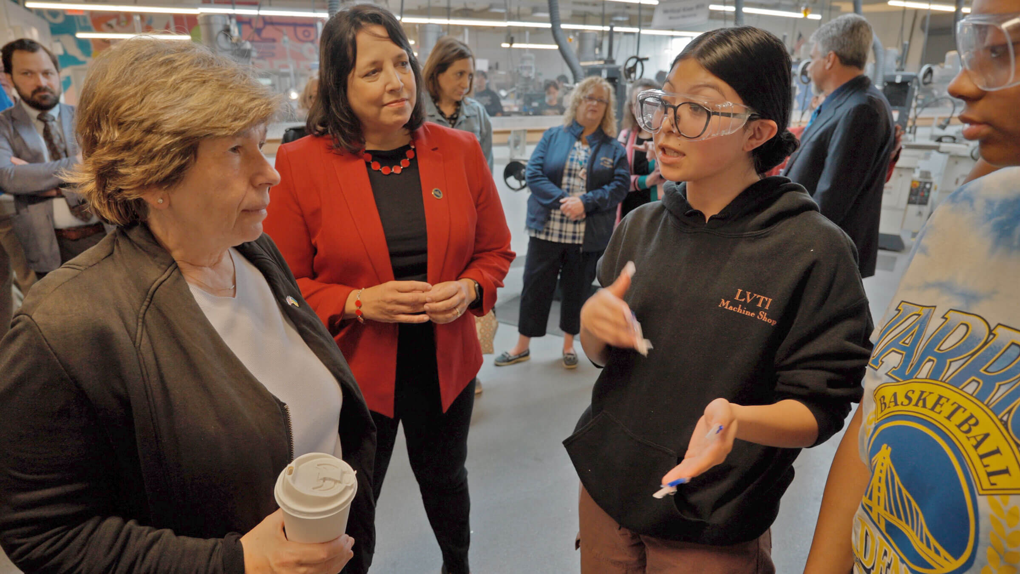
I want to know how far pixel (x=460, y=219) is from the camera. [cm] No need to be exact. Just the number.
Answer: 132
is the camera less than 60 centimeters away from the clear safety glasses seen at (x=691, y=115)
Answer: No.
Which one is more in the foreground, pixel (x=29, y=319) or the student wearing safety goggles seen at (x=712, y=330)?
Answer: pixel (x=29, y=319)
